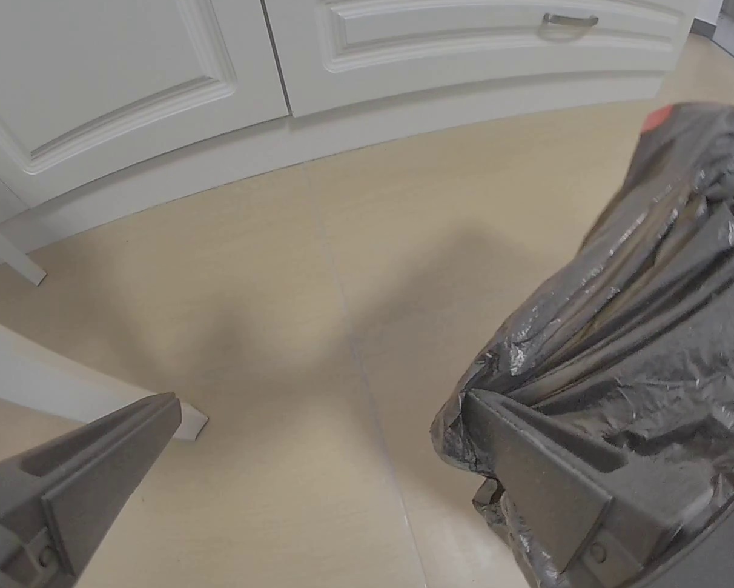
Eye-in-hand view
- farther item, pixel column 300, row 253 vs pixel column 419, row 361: Pixel column 300, row 253
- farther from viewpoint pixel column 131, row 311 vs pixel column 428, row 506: Pixel column 131, row 311
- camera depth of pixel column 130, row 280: 32.4 cm
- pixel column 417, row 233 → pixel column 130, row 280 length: 35.5 cm
